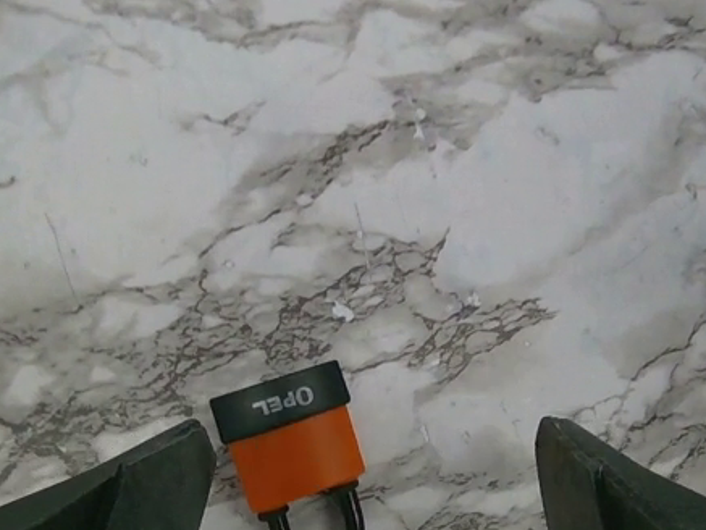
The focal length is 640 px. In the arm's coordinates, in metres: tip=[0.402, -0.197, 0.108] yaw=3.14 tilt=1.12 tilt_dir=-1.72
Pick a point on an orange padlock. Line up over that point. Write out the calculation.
Orange padlock: pixel (285, 427)
Going straight down, the gripper lands at: (323, 453)
Offset right in the picture: about -0.013 m
Offset up in the picture: about 0.008 m
Picture right, in the arm's axes = (cos(yaw), sin(yaw)) = (cos(3.14), sin(3.14)) = (-1.000, 0.002)
Picture up, in the arm's axes = (-sin(yaw), cos(yaw)) = (-0.002, -1.000)
Move = offset right * picture right + offset up * picture up = -0.013 * (-1.000, 0.002) + 0.008 * (-0.002, -1.000) = (0.013, -0.008) m
New position = tip + move = (0.402, -0.197) + (0.013, -0.008) = (0.415, -0.205) m
Distance to move = sqrt(0.013^2 + (-0.008)^2) = 0.015 m
Already lined up (within 0.02 m)? 0.015 < 0.02, so yes
